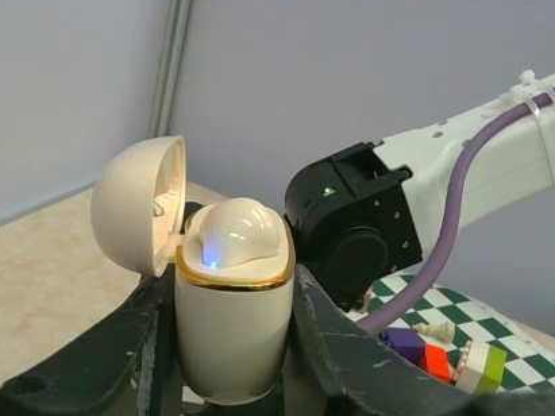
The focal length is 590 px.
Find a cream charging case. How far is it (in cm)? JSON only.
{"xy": [232, 351], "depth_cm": 10.3}
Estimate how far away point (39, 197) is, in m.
0.82
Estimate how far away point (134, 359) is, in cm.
8.5
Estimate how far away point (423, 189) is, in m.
0.33
